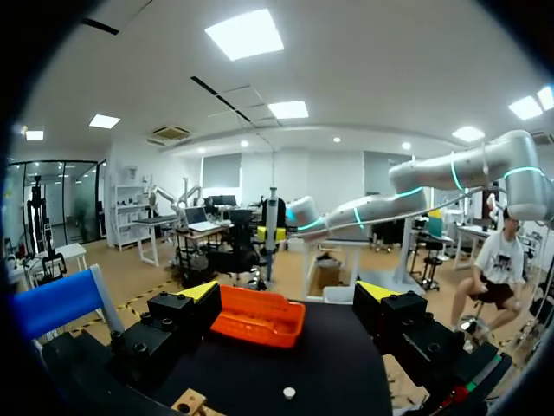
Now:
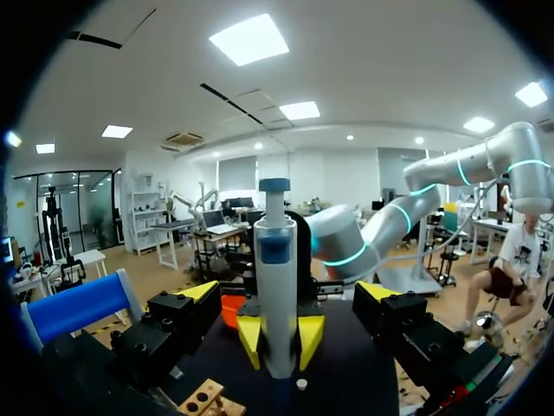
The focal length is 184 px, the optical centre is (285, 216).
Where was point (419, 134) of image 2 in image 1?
[406, 140]
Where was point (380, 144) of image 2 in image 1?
[366, 147]
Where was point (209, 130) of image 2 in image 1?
[195, 125]
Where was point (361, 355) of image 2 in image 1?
[351, 360]
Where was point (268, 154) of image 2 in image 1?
[254, 153]
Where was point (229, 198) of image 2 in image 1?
[212, 195]
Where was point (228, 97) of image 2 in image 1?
[218, 92]
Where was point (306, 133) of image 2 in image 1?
[293, 133]
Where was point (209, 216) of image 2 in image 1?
[191, 212]
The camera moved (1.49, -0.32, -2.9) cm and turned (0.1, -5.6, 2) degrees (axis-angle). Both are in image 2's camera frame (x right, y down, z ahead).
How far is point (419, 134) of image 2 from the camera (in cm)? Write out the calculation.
Same point in image 1: (406, 140)
Lens distortion: too large to triangulate
Estimated depth ≈ 301.3 cm
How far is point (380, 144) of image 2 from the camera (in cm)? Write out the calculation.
Same point in image 1: (366, 147)
Lens distortion: too large to triangulate
Estimated depth ≈ 426.7 cm
